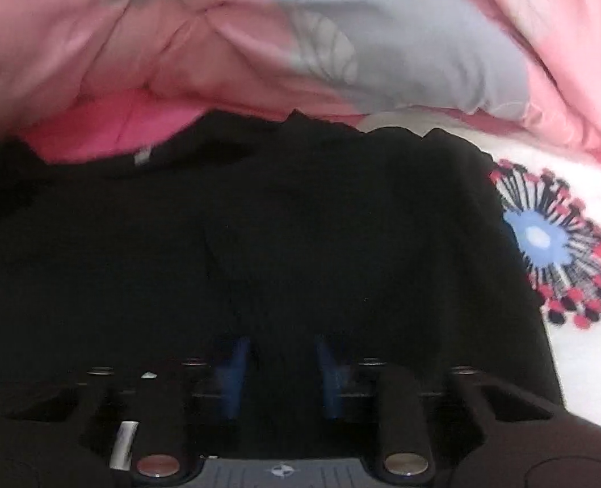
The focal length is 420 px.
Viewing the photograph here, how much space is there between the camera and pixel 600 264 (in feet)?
0.646

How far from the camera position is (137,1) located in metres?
0.217

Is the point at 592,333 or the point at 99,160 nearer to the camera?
the point at 592,333

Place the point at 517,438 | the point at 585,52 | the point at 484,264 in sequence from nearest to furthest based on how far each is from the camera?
the point at 517,438 < the point at 484,264 < the point at 585,52

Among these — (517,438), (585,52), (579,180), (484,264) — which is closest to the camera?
(517,438)

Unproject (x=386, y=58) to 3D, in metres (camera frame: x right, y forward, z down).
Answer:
(0.047, 0.213, -0.100)

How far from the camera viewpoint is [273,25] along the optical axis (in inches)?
8.52

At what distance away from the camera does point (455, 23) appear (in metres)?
0.199

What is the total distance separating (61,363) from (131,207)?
8.7cm

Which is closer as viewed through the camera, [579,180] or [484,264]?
[484,264]

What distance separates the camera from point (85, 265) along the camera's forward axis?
0.179 metres

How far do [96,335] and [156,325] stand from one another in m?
0.026

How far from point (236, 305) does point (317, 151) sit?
0.098m

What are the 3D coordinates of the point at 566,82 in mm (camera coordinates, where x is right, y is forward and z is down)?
(169, 218, -101)

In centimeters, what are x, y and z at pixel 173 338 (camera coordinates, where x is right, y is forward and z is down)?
(-5.0, 16.1, 3.7)

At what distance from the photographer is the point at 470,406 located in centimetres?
7.3

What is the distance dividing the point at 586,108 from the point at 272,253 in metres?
0.229

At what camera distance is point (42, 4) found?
0.171m

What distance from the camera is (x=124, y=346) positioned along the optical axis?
0.157 m

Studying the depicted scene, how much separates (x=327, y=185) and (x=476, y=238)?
0.254ft

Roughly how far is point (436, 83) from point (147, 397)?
0.221 meters

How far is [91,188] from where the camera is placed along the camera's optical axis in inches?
8.32

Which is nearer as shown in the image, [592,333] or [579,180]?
[592,333]
